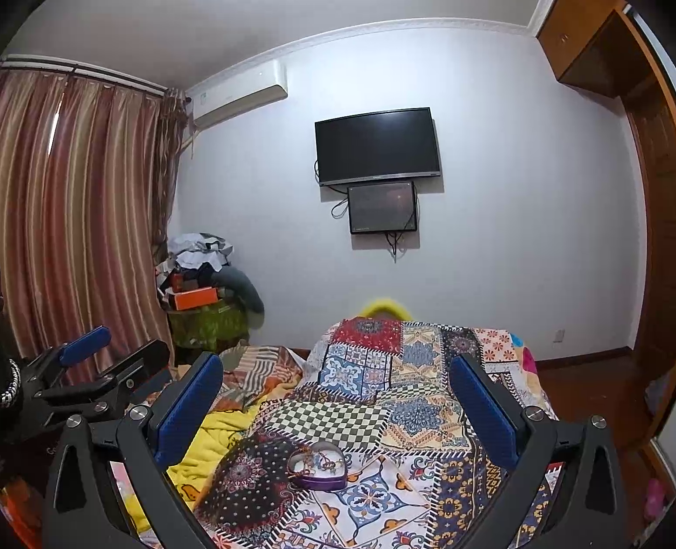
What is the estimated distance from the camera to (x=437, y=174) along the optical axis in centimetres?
139.6

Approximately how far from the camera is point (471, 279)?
1491 millimetres

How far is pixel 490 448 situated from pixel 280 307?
6.155ft

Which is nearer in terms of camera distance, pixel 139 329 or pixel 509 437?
pixel 509 437

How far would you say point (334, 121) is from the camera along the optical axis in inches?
59.13

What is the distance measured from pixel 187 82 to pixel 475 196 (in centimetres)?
253.5

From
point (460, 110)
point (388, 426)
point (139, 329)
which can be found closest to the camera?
point (388, 426)

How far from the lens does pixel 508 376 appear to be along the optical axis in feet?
2.234

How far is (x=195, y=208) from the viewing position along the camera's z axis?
6.471ft

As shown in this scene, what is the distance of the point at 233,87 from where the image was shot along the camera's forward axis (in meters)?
1.590

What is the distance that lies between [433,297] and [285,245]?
1.027 metres

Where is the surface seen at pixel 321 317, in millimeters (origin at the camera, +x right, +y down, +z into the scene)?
(-115, 291, 1813)

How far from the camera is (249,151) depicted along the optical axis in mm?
1767

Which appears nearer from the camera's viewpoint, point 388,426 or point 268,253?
point 388,426

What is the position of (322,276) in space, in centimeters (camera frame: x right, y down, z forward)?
(-10.0, 1.0, 176.0)

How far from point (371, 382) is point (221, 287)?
126.5 cm

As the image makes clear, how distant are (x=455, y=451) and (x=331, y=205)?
1522mm

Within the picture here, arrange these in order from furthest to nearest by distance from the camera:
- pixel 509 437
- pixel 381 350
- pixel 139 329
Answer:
pixel 139 329, pixel 381 350, pixel 509 437

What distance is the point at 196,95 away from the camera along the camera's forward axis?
1767 millimetres

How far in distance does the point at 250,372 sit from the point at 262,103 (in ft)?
6.030

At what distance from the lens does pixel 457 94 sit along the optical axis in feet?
4.281

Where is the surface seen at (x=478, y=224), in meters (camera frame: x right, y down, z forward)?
(0.831, -0.298, 1.425)
